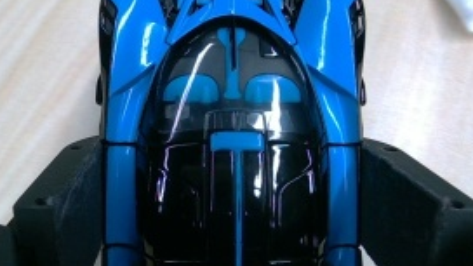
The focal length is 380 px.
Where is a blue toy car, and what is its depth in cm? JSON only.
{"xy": [233, 26], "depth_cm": 8.5}
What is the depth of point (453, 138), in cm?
13.3
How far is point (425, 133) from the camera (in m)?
0.134
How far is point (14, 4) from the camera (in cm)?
15.9
